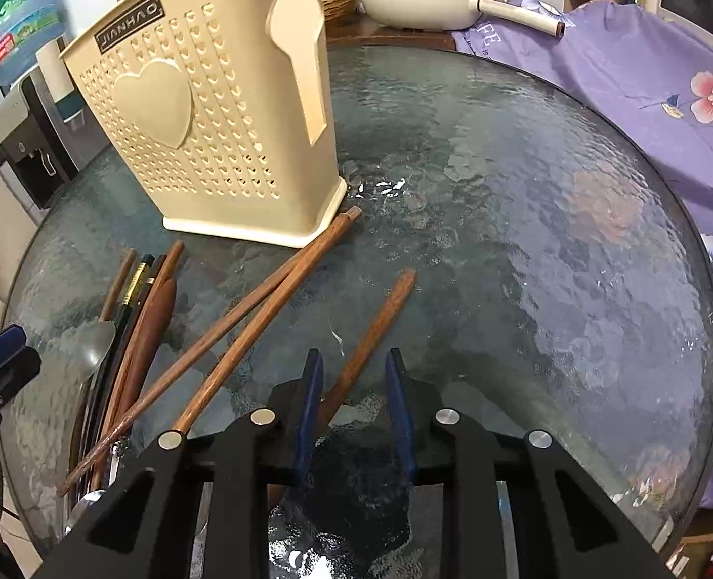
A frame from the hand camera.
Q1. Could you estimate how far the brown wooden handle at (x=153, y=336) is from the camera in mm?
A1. 141 millimeters.

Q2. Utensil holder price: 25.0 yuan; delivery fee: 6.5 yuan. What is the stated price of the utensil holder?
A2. 25.0 yuan

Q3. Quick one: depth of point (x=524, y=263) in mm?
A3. 154 millimeters.

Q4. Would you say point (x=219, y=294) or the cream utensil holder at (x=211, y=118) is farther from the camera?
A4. Point (x=219, y=294).

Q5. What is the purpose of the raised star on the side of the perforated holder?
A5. The raised shape on the holder is a heart, not a star, and it appears to be decorative.

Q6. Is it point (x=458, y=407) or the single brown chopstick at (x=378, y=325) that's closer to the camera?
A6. Point (x=458, y=407).

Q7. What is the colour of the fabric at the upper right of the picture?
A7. Light purple

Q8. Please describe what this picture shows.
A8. A two-fingered gripper is positioned above a round glass table on which there are brown wooden sticks, several utensils and a perforated holder.

